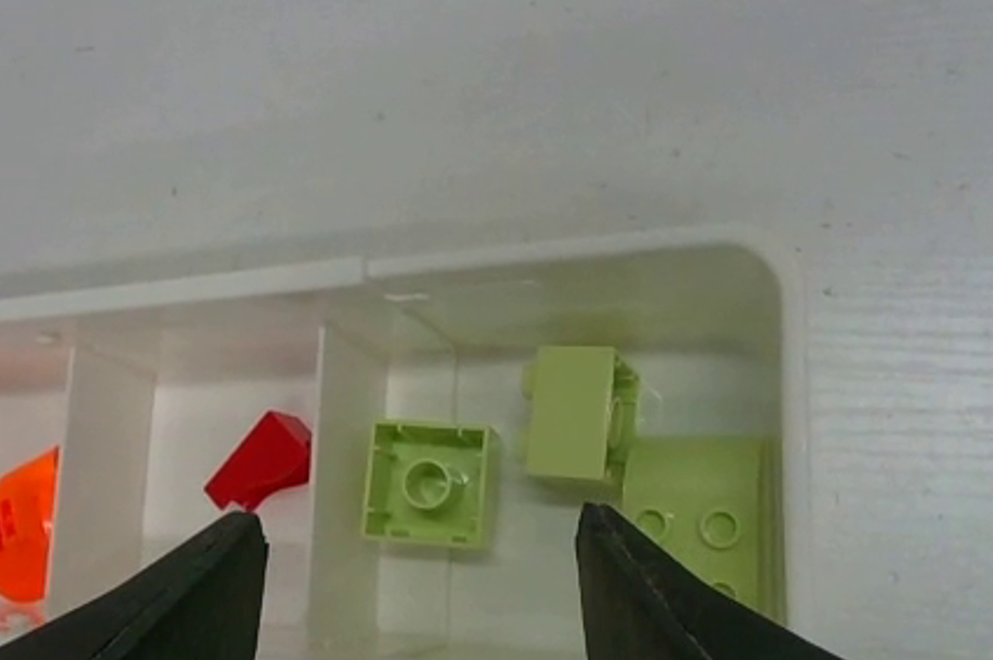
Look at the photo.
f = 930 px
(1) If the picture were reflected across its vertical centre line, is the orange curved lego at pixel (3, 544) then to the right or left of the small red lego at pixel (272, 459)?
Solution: Right
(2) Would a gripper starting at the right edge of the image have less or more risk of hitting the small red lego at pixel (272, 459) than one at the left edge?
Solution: Less
